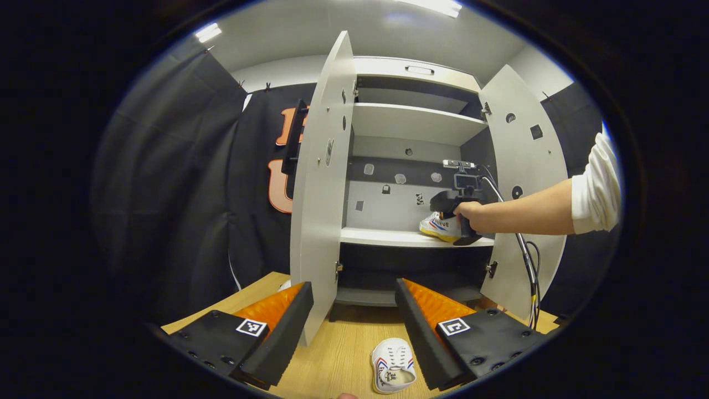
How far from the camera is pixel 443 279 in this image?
54.7 centimetres

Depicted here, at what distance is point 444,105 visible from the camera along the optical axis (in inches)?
24.49

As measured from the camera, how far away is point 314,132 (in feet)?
0.700

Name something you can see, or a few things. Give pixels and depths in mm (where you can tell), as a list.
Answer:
- white shoe cabinet [412,124]: 591 mm
- wooden floor [338,354]

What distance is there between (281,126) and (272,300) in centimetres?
114.5

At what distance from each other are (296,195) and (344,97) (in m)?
0.329

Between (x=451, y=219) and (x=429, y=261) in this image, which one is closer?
(x=451, y=219)

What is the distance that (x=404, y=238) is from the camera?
1.590 feet

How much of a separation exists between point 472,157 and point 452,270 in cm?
55.3

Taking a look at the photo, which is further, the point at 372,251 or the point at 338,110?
the point at 372,251

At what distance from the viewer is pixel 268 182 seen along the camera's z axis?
3.110 feet

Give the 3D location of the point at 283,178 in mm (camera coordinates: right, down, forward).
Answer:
(-388, -150, 923)

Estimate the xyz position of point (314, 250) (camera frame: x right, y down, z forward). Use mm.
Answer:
(-56, 80, 245)

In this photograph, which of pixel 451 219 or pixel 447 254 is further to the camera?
pixel 447 254

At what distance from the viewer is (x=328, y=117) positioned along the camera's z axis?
0.865 ft

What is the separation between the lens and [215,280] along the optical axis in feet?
2.298

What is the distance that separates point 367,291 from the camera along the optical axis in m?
0.468

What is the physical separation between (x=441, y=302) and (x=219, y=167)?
45.08 inches
